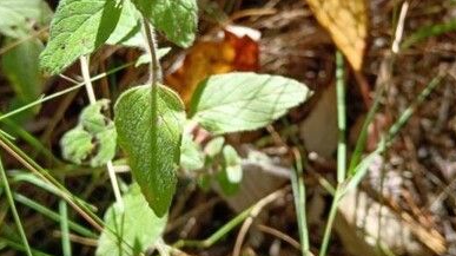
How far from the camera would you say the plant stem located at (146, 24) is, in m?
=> Approximately 0.312 meters.
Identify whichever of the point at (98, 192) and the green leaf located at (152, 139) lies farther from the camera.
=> The point at (98, 192).
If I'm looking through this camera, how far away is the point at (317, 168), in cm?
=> Approximately 41.1 centimeters.
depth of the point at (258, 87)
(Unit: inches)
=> Approximately 13.8 inches.
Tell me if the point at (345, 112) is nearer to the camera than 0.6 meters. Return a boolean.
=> True
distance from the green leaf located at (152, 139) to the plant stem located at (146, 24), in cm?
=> Approximately 2.8 centimeters.
